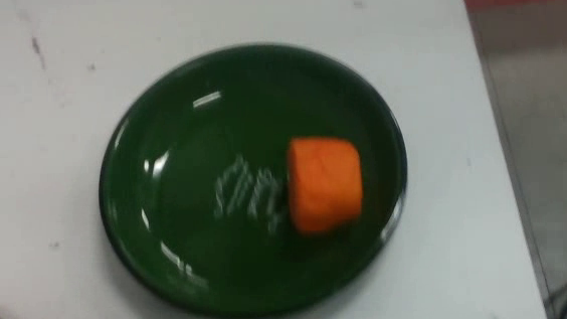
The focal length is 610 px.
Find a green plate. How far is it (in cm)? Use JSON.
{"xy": [170, 200], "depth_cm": 44.6}
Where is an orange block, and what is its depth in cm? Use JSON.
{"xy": [324, 184], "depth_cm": 39.6}
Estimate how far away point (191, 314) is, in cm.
41.9
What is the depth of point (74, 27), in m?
0.525
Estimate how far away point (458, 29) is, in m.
0.508
